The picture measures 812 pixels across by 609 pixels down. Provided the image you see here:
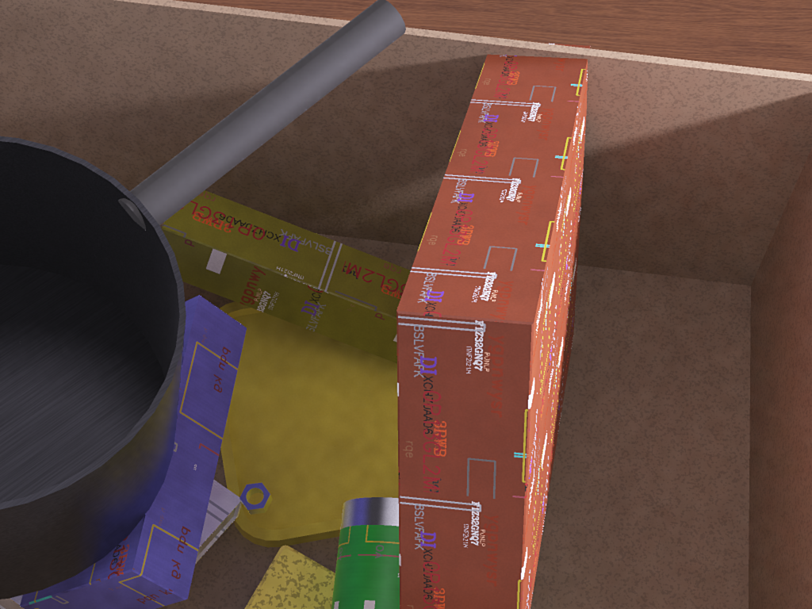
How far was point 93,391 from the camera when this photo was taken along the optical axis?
0.82 m

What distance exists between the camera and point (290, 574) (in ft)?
2.88

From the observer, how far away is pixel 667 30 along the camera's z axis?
1.97m

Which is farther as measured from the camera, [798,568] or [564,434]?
[564,434]

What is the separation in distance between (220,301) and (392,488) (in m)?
0.18

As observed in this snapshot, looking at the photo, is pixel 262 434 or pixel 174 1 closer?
pixel 174 1

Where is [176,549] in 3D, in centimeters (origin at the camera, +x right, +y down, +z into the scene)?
(-11.8, 12.6, 79.7)

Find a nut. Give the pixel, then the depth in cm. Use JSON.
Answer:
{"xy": [254, 490], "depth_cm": 92.4}

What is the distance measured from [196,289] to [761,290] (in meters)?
0.37

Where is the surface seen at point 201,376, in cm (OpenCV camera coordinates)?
(-11.2, 3.9, 85.1)

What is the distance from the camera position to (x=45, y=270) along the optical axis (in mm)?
848

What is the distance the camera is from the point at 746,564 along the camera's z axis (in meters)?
0.95

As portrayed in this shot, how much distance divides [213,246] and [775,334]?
34.8 centimetres

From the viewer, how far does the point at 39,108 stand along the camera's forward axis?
0.97 meters

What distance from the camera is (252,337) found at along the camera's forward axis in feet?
3.32

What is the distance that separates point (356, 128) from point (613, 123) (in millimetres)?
157

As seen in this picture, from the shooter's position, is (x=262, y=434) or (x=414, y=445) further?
(x=262, y=434)

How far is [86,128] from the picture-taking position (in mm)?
984
